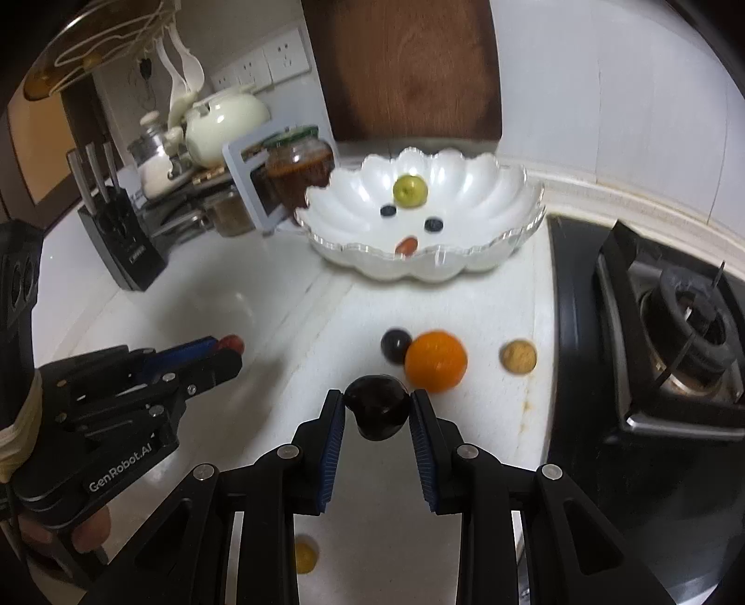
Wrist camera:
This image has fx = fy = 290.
- What depth would a depth sensor at the camera report for the green fruit seen at <409, 187>?
- It's roughly 34.7 cm from the lens.
- Would the dark fruit seen at <378, 402> make it through a 4 cm-wide passage? (Y/N)
- Y
- depth of the dark fruit seen at <378, 402>
- 11.1 cm, roughly.
